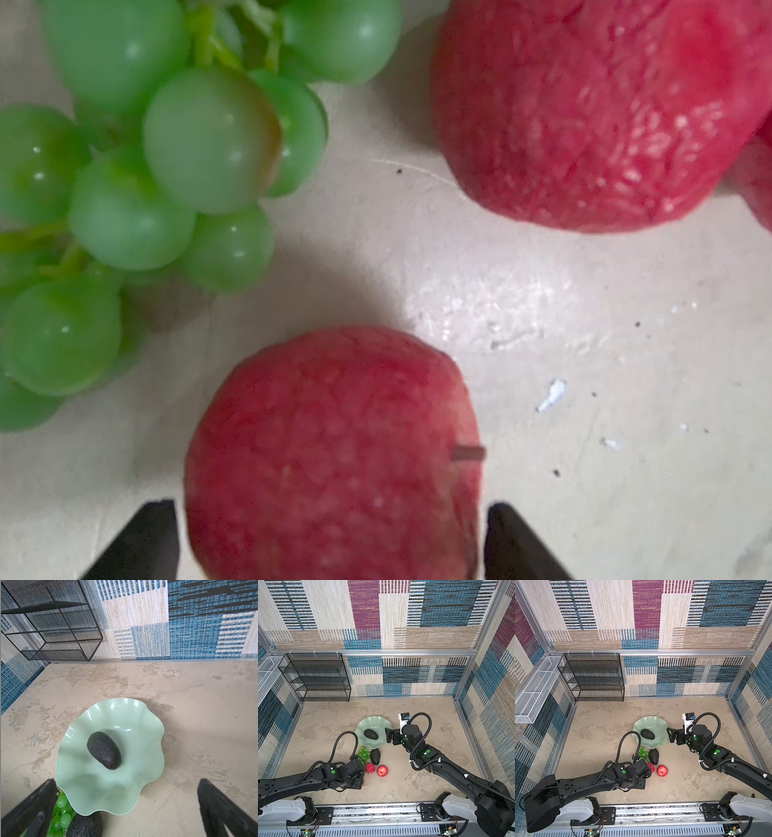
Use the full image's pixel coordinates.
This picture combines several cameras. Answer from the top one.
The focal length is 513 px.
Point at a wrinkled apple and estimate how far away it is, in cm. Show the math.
Pixel: (332, 434)
Opposite edges: (184, 492), (479, 509)
Apparent size = sqrt((479 - 184)^2 + (509 - 492)^2) = 295 px
Actual size ≈ 5.4 cm
Depth = focal length * actual size / apparent size = 513 * 5.4 / 295 = 9.4 cm
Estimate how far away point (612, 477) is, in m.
0.14
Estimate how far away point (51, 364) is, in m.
0.08
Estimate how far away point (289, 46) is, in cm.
8.2
